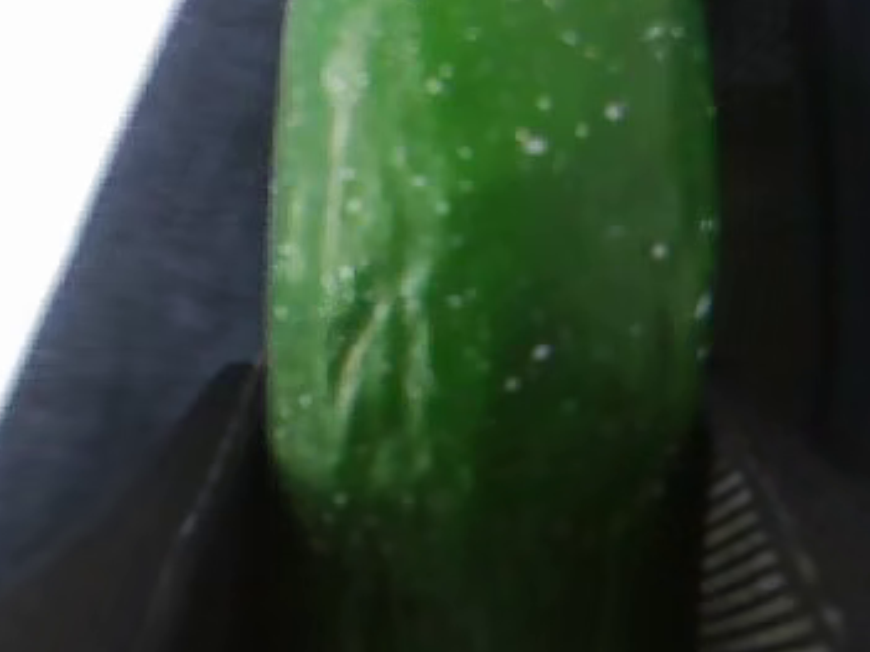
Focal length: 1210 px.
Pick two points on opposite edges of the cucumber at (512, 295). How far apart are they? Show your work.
Real size ≈ 3.7 cm
Opposite edges: (266, 287), (709, 302)
Size in pixels = √((709 - 266)² + (302 - 287)²) = 443 px
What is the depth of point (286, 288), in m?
0.098
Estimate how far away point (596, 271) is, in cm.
9.3
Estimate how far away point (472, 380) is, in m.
0.092
